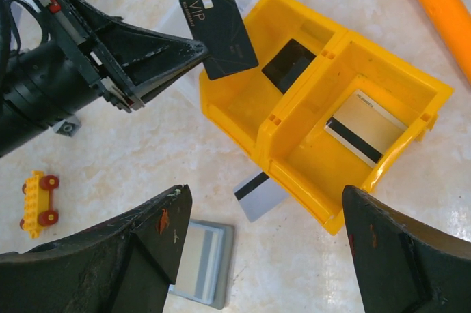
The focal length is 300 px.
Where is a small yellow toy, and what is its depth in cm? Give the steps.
Position in the image: (40, 217)
Edges: (38, 236), (42, 171)
Span in pixels = √((42 - 38)² + (236 - 171)²) = 65 px
True span ≈ 11.6 cm
Depth = focal length × true span / span in pixels = 300 × 11.6 / 65 = 53.5 cm
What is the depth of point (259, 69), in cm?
42.0
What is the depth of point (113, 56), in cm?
25.3
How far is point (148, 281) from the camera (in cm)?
10.1
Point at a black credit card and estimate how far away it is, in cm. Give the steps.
Position in the image: (210, 7)
Edges: (198, 40), (243, 23)
Span in pixels = √((243 - 198)² + (40 - 23)²) = 48 px
True span ≈ 4.8 cm
Depth = focal length × true span / span in pixels = 300 × 4.8 / 48 = 30.0 cm
